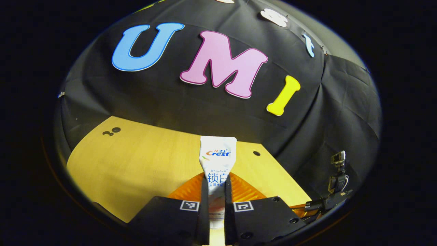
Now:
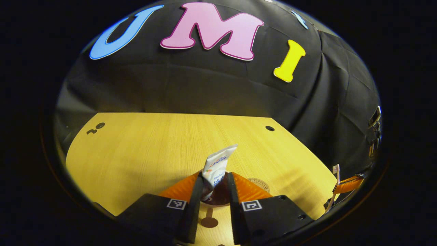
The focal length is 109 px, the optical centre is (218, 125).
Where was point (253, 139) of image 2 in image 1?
[240, 160]
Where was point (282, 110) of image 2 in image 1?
[271, 138]
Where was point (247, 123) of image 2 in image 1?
[237, 147]
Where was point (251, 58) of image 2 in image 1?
[248, 96]
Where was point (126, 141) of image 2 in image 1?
[141, 149]
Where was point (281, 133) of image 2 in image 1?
[266, 158]
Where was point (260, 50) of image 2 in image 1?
[258, 88]
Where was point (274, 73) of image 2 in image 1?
[267, 109]
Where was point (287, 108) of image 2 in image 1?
[276, 136]
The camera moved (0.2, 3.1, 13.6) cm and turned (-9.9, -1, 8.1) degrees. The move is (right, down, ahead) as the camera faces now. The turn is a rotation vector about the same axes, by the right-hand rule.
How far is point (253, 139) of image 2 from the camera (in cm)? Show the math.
In image 1: (240, 160)
Lens distortion: too large to triangulate
Estimated depth ≈ 43.5 cm
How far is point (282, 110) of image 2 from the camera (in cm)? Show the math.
In image 1: (271, 138)
Lens distortion: too large to triangulate
Estimated depth ≈ 62.9 cm
